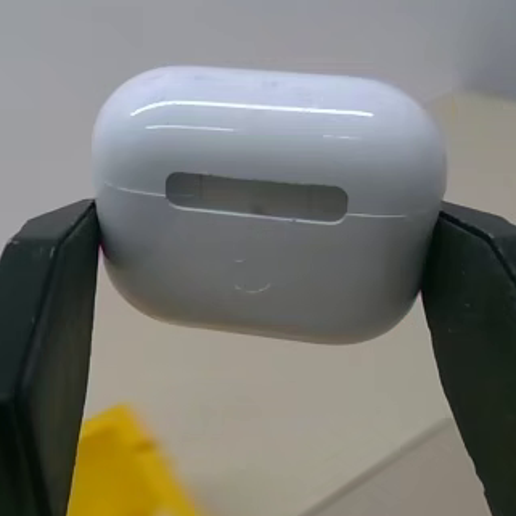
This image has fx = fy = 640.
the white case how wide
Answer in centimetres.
4.7 centimetres.

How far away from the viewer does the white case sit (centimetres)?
8.6 centimetres.

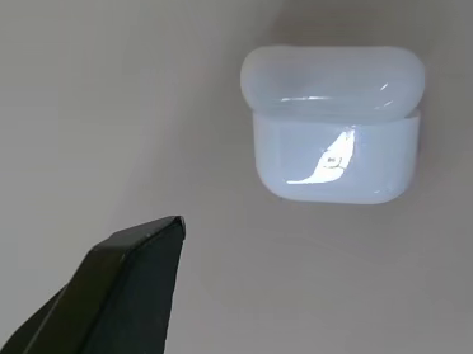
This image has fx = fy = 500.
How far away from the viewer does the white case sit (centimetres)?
13.4 centimetres.

